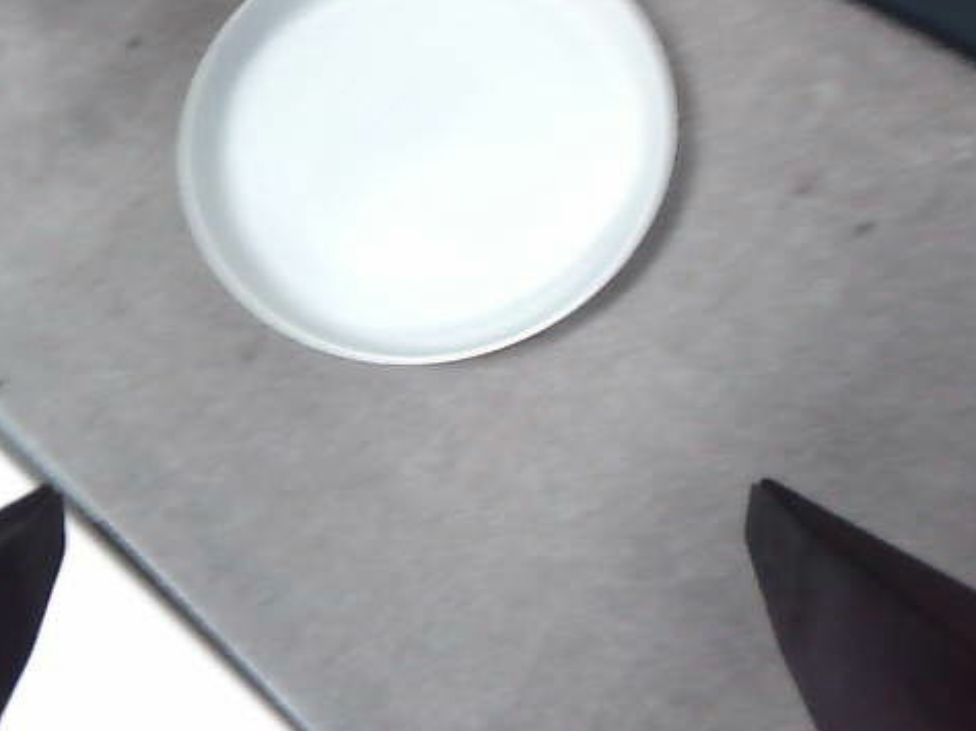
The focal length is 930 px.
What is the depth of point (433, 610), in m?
0.313
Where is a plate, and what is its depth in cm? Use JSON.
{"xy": [427, 128], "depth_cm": 36.4}
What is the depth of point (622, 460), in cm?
31.6
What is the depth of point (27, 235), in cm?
38.5
